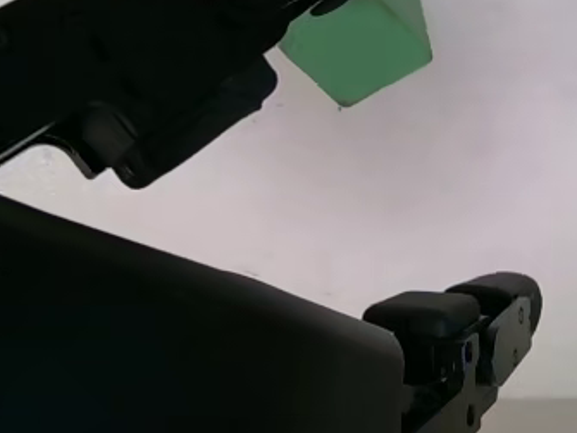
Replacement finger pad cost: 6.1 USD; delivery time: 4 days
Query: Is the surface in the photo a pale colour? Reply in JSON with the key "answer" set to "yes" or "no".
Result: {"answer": "yes"}
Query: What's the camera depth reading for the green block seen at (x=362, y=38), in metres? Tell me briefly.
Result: Around 0.264 m.
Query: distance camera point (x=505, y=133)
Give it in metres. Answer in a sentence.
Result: It's about 0.385 m away.
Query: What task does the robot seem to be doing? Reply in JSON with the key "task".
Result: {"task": "reaching for or handling a block"}
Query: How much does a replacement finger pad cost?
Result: 6.1 USD
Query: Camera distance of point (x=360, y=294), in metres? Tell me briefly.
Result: About 0.536 m from the camera.
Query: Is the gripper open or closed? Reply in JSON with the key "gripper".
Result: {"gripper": "open"}
